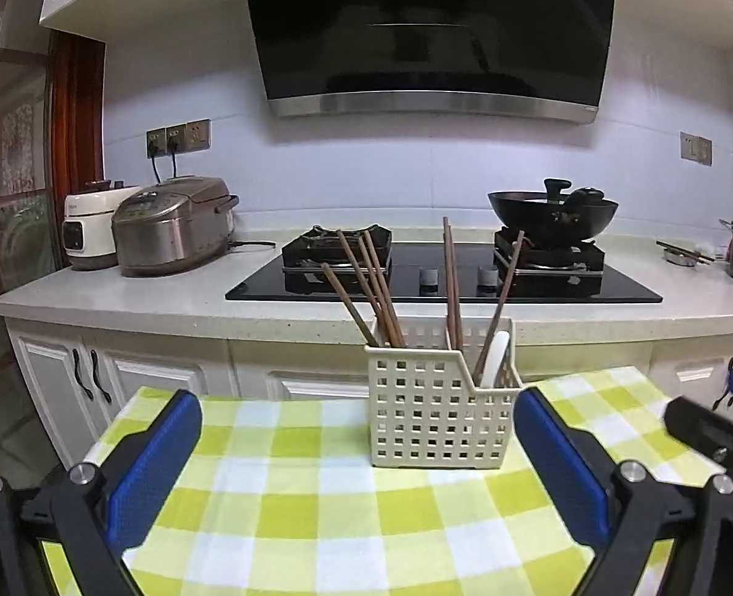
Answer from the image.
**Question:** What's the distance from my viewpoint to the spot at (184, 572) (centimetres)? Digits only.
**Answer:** 23.3

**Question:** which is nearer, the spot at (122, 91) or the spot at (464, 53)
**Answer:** spot at (464, 53)

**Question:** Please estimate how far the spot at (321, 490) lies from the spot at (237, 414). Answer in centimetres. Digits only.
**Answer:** 17.9

